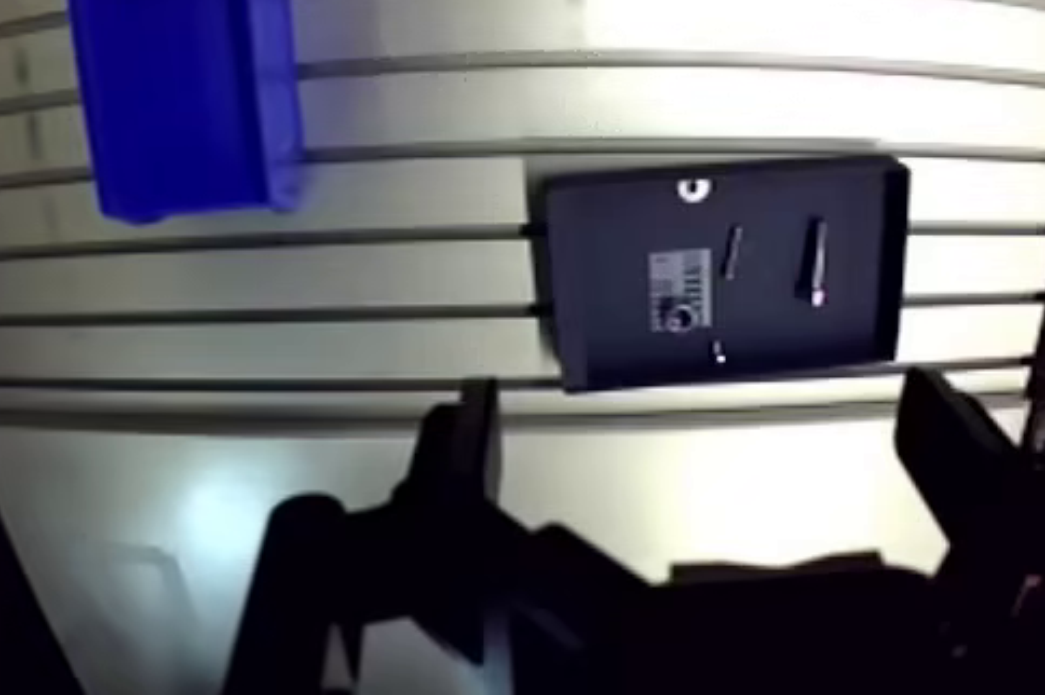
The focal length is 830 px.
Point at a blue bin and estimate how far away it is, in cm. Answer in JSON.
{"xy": [188, 59], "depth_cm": 43.0}
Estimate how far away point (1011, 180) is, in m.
0.47
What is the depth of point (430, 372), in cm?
51.5
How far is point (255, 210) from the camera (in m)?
0.43
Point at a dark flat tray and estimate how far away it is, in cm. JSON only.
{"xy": [592, 324], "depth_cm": 49.6}
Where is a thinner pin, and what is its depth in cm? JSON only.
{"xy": [730, 251], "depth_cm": 47.8}
